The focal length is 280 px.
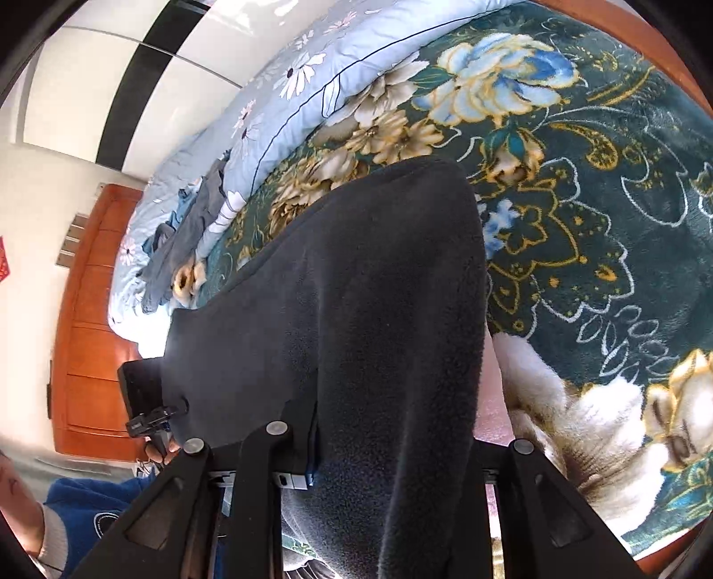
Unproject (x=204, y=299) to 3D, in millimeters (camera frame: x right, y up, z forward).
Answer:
(-365, 17, 589)

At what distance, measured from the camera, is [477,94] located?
0.201m

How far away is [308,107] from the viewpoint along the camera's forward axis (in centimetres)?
34.5

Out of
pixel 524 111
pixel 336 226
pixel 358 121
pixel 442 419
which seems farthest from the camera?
pixel 358 121

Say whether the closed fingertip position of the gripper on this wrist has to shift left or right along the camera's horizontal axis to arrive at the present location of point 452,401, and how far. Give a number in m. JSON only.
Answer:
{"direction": "right", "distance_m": 0.027}

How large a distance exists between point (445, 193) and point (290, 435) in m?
0.112

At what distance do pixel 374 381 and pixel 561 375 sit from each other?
0.131 metres

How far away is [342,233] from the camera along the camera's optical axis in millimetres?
135

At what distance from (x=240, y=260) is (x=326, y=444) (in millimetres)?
461

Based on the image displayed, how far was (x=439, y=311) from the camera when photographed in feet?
0.292

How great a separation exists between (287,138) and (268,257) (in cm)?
31.9

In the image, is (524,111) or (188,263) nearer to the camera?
(524,111)

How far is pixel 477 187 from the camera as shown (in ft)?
0.640

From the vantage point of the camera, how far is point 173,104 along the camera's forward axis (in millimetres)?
1096

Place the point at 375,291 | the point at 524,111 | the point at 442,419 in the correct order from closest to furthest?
the point at 442,419, the point at 375,291, the point at 524,111

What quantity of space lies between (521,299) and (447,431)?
132mm

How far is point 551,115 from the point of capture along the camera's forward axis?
0.147 m

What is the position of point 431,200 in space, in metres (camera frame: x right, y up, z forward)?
(0.033, 0.046, 0.110)

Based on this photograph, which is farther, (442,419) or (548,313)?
(548,313)

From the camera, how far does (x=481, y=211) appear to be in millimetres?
190

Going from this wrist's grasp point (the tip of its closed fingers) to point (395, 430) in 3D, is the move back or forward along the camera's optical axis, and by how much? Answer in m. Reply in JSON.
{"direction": "back", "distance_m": 0.048}

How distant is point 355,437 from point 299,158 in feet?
1.458

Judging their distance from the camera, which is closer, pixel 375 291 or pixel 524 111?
pixel 375 291

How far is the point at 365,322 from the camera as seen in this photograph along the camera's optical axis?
0.106 metres

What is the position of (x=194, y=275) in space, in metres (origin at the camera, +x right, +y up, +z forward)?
(-0.425, 0.081, 0.628)

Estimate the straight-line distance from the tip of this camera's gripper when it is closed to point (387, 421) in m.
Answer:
0.047

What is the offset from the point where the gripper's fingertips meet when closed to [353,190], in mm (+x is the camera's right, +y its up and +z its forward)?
(-2, 102, 17)
